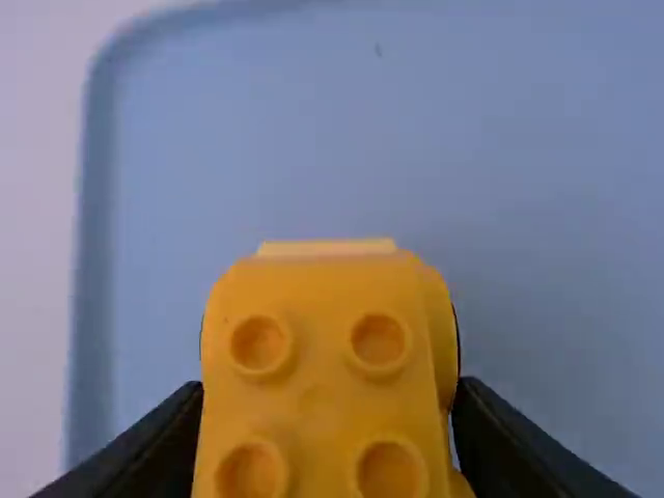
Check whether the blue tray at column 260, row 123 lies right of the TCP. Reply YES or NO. NO.
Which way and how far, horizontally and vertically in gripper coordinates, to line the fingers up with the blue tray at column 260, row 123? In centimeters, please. 3.1 centimeters to the left, 4.8 centimeters up.
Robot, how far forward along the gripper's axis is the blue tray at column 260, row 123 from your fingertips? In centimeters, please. 10.1 centimeters.
